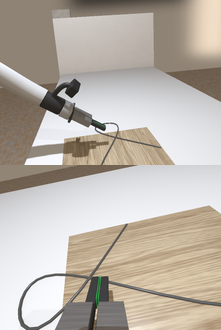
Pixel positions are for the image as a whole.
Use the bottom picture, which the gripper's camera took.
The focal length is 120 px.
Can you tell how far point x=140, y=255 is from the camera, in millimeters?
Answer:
About 216 millimeters.
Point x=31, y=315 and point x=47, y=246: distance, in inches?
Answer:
They're about 5.4 inches apart.
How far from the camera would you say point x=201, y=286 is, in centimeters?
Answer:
Roughly 16.9 centimeters from the viewpoint.
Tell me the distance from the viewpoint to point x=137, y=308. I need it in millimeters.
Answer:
162 millimeters or so.
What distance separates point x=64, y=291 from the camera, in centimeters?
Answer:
It's 19.2 centimeters away.
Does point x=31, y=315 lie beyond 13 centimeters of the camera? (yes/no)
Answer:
Yes.
